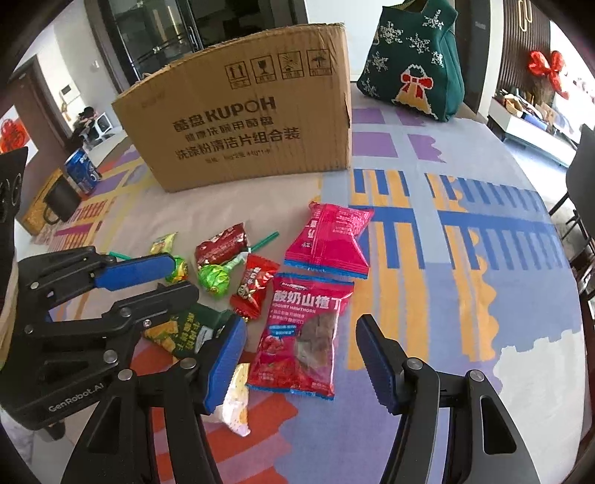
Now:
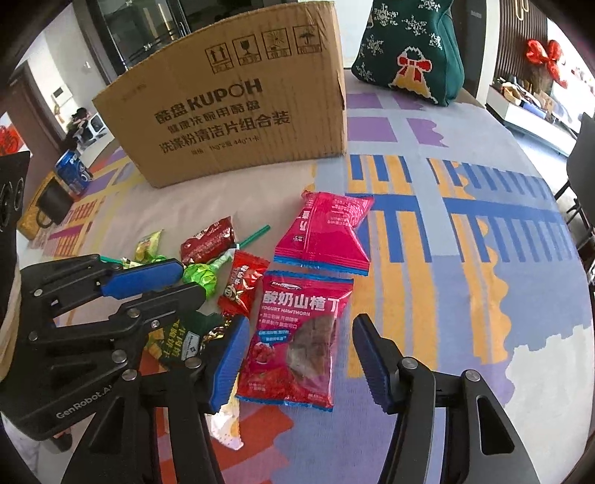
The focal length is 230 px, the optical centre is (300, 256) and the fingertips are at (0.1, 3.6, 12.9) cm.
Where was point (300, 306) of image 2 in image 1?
[307, 304]
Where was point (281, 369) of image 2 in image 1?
[288, 360]
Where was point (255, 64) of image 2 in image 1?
[270, 82]
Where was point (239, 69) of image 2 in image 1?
[255, 86]
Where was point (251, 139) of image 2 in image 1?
[263, 151]
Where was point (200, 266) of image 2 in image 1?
[215, 267]
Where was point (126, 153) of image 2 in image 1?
[141, 157]
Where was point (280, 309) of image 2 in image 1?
[289, 306]
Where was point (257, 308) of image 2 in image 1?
[268, 305]
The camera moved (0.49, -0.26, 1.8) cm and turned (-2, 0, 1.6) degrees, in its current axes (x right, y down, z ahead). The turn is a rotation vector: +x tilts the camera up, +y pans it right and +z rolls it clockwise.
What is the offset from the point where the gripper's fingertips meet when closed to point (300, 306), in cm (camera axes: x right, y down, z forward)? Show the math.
Same point in image 1: (307, 304)
Lens distortion: small
Without the rotation = (307, 304) rotated by (2, 0, -1.6) degrees = (308, 295)
Disparity in y = 295 − 306 = -11 px
Pixels from centre = 295 − 256 = 39 px
Depth = (focal length × move down − pixels from centre × move ahead) ÷ disparity = (230 × (-0.26) − 39 × 1.8) ÷ (-11) = (-59.8 − 70.2) ÷ (-11) = -130 ÷ (-11) = 11.8 cm
Right of the camera = (x − centre x) × depth ÷ focal length = (300 − 300) × 11.8 ÷ 230 = 0.0 cm
Down from the camera = (y − centre y) × depth ÷ focal length = (306 − 256) × 11.8 ÷ 230 = 2.6 cm
From the fingertips = (right, down, depth) − fingertips = (0.0, 2.6, 11.8) − (0.1, 3.6, 12.9) = (-0.1, -1.0, -1.1) cm
If I closed now, would that point be between the fingertips? maybe
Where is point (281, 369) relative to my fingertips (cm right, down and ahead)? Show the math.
Same point in image 1: (288, 360)
Lens distortion: too large to triangulate
Depth by eye ≈ 11.2 cm
Right of the camera ≈ -1.1 cm
Down from the camera ≈ 6.0 cm
From the fingertips = (right, down, depth) − fingertips = (-1.1, 6.0, 11.2) − (0.1, 3.6, 12.9) = (-1.2, 2.4, -1.7) cm
If I closed now, would that point be between the fingertips? no
